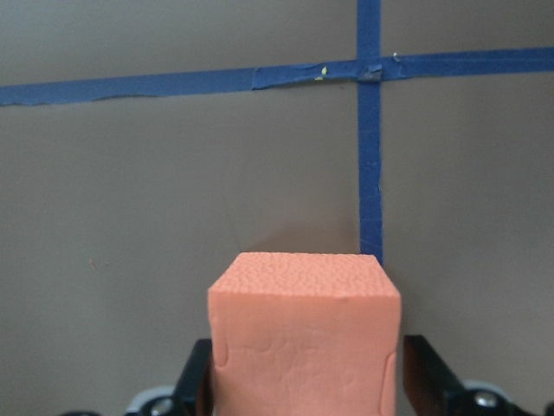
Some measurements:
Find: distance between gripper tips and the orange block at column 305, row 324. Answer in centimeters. Approximately 4.5 cm.
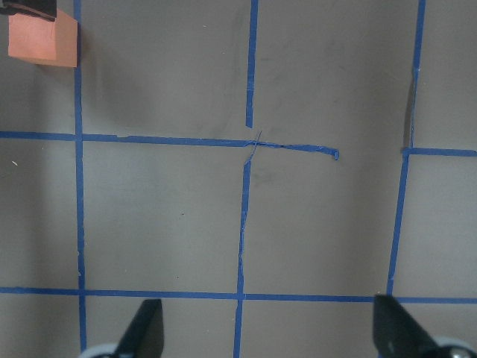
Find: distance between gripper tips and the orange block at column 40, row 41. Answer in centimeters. Approximately 43.1 cm.
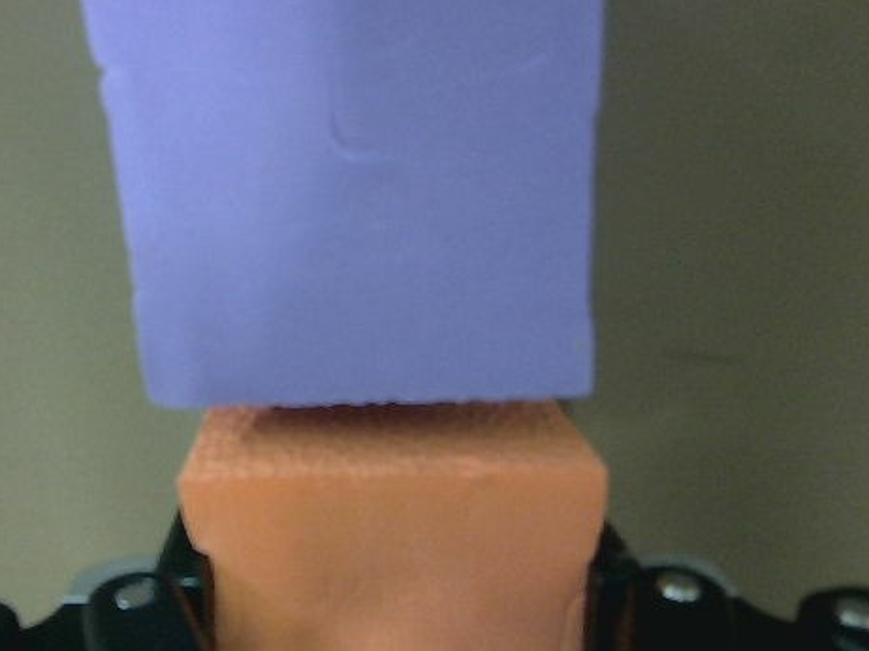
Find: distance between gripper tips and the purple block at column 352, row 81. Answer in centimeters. Approximately 8.6 cm.
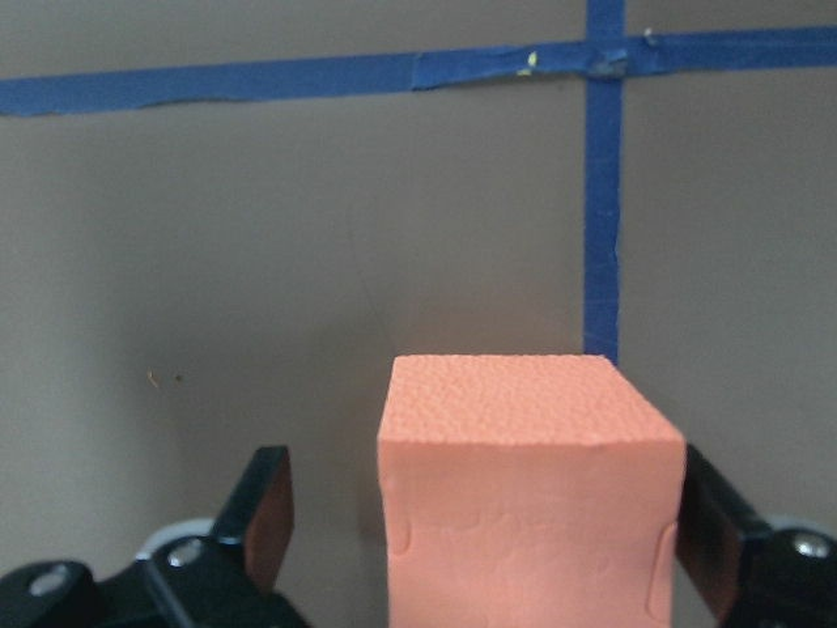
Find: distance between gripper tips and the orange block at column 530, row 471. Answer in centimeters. Approximately 4.3 cm.
